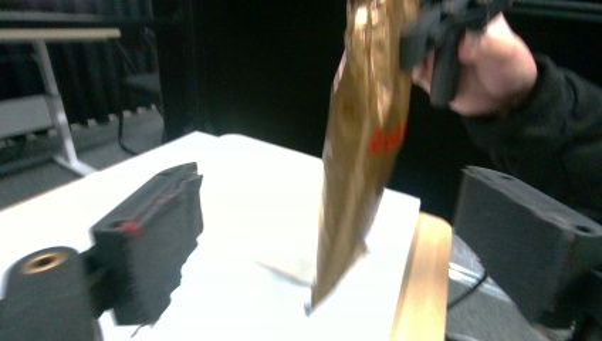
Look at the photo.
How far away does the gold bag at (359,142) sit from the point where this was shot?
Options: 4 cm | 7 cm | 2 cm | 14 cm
14 cm
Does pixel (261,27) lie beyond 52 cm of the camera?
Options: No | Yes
Yes
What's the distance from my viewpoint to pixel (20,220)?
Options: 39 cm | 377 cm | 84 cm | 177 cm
39 cm
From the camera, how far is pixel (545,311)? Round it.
7 cm
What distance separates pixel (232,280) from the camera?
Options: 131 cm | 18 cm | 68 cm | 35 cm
35 cm
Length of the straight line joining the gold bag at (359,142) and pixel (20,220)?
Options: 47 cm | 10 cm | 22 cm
47 cm
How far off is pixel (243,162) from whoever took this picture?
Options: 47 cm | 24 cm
47 cm
